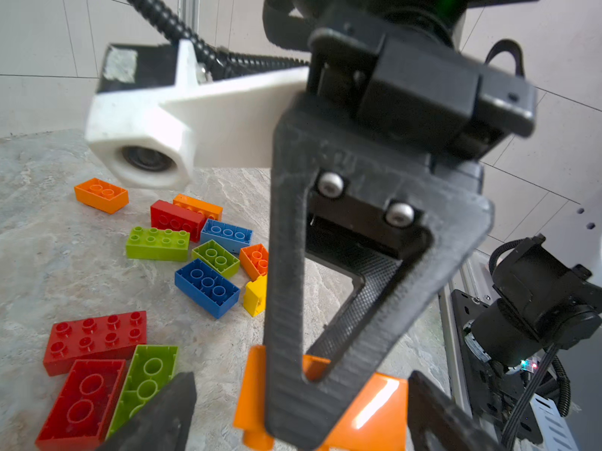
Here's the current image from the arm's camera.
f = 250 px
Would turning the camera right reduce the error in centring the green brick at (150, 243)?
no
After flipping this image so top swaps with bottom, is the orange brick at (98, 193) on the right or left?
left
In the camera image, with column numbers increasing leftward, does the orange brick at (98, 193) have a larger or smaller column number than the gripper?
larger
